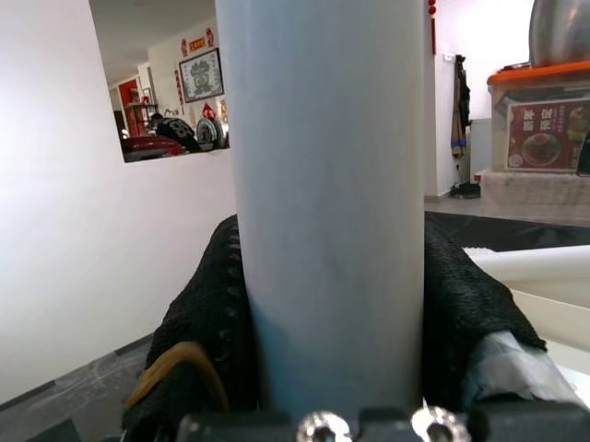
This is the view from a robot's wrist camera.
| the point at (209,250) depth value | 7.4 cm |
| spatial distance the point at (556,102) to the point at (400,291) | 97.8 cm |
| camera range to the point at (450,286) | 6.3 cm |
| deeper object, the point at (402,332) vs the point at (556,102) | the point at (556,102) |
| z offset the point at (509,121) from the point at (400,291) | 80.9 cm |
